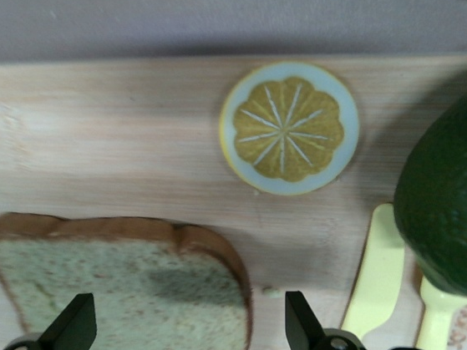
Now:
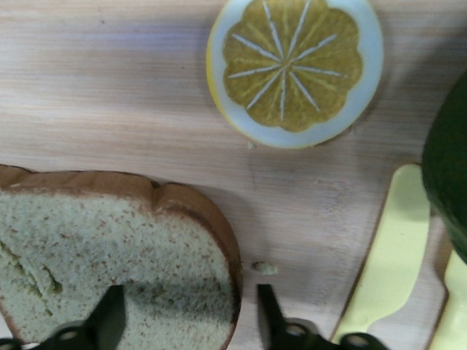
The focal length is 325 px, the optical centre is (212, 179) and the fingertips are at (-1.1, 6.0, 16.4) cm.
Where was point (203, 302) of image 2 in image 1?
[221, 326]
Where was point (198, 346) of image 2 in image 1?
out of view
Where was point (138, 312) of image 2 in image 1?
[162, 339]
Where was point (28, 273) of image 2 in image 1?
[61, 310]
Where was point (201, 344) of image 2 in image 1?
out of view
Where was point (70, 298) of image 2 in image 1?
[99, 330]
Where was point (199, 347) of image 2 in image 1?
out of view
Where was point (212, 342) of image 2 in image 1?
out of view
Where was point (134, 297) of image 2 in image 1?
[160, 326]
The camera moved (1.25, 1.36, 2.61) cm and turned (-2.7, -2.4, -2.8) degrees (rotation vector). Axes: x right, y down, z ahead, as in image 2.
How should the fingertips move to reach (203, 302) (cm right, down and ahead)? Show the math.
In image 1: (221, 326)
Lens distortion: small
Corrected for the turn = (221, 326) rotated by (2.7, 2.4, 2.8) degrees = (228, 309)
Disparity in x = 228 - 203 = 25 px
Pixels from centre = 228 - 212 = 16 px
Depth = (focal length · move right - pixels from centre · move ahead) / disparity = (325 · 1.25 - 16 · 2.61) / 25 = (406.25 - 41.76) / 25 = 364.49 / 25 = 14.6 cm
Right of the camera = (x - centre x) · depth / focal length = (203 - 212) · 14.6 / 325 = -0.4 cm
Down from the camera = (y - centre y) · depth / focal length = (302 - 179) · 14.6 / 325 = 5.5 cm
Offset = (right, down, depth) - fingertips = (-0.4, 5.5, 14.6) - (-1.1, 6.0, 16.4) = (0.7, -0.5, -1.8) cm
Between the fingers? yes
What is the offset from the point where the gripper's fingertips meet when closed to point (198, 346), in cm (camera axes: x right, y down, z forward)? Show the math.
In image 1: out of view, so can't triangulate
Depth ≈ 16.5 cm
Right of the camera = (x - centre x) · depth / focal length = (198 - 212) · 16.5 / 325 = -0.7 cm
Down from the camera = (y - centre y) · depth / focal length = (346 - 179) · 16.5 / 325 = 8.5 cm
Offset = (right, down, depth) - fingertips = (-0.7, 8.5, 16.5) - (-1.1, 6.0, 16.4) = (0.4, 2.5, 0.1) cm
Between the fingers? no
